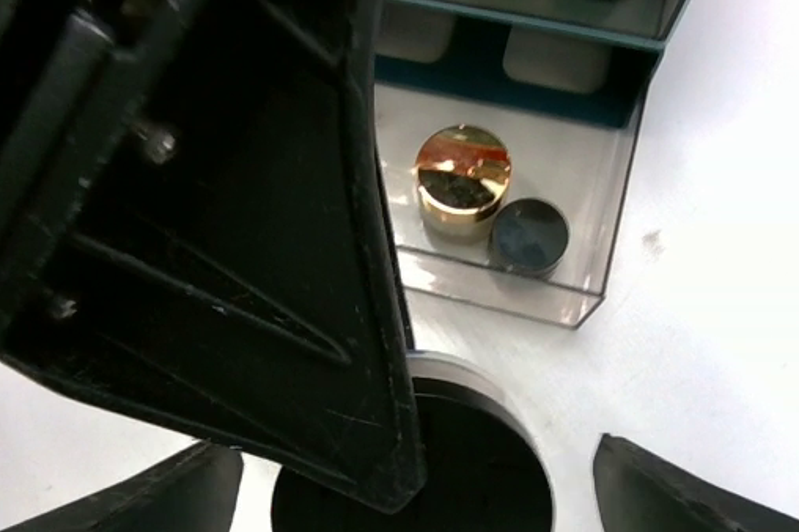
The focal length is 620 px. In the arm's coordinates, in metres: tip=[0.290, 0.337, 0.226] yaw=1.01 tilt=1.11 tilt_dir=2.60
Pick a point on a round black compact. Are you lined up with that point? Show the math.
Round black compact: at (434, 528)
Spot straight below the gripper: (413, 446)
Gap right in the picture ~ 0.006 m
Gap up in the picture ~ -0.019 m
Picture right, in the arm's axes = (cos(yaw), sin(yaw)) = (cos(1.01), sin(1.01)) = (0.532, 0.847)
Picture up, in the arm's axes = (-sin(yaw), cos(yaw)) = (-0.847, 0.532)
Move = gap right * picture right + gap up * picture up = 0.006 * (0.532, 0.847) + (-0.019) * (-0.847, 0.532) = (0.019, -0.005) m
New position = tip + move = (0.290, 0.337) + (0.019, -0.005) = (0.309, 0.332) m
Distance to move = sqrt(0.019**2 + (-0.005)**2) = 0.01965 m
Lined up (within 0.02 m)? 0.01965 < 0.02, so yes
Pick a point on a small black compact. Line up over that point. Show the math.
Small black compact: at (529, 233)
Spot straight below the gripper: (413, 446)
Gap right in the picture ~ 0.059 m
Gap up in the picture ~ 0.143 m
Picture right, in the arm's axes = (cos(yaw), sin(yaw)) = (cos(1.01), sin(1.01)) = (0.532, 0.847)
Picture up, in the arm's axes = (-sin(yaw), cos(yaw)) = (-0.847, 0.532)
Move = gap right * picture right + gap up * picture up = 0.059 * (0.532, 0.847) + 0.143 * (-0.847, 0.532) = (-0.090, 0.126) m
New position = tip + move = (0.290, 0.337) + (-0.090, 0.126) = (0.200, 0.463) m
Distance to move = sqrt((-0.090)**2 + 0.126**2) = 0.155 m
Lined up before the move (within 0.02 m)? 0.155 >= 0.02, so no
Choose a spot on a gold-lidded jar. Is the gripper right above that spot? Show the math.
Gold-lidded jar: at (458, 177)
Spot straight below the gripper: (413, 446)
Gap right in the picture ~ 0.018 m
Gap up in the picture ~ 0.172 m
Picture right, in the arm's axes = (cos(yaw), sin(yaw)) = (cos(1.01), sin(1.01)) = (0.532, 0.847)
Picture up, in the arm's axes = (-sin(yaw), cos(yaw)) = (-0.847, 0.532)
Move = gap right * picture right + gap up * picture up = 0.018 * (0.532, 0.847) + 0.172 * (-0.847, 0.532) = (-0.136, 0.107) m
New position = tip + move = (0.290, 0.337) + (-0.136, 0.107) = (0.154, 0.444) m
Distance to move = sqrt((-0.136)**2 + 0.107**2) = 0.173 m
Lined up (within 0.02 m)? 0.173 >= 0.02, so no
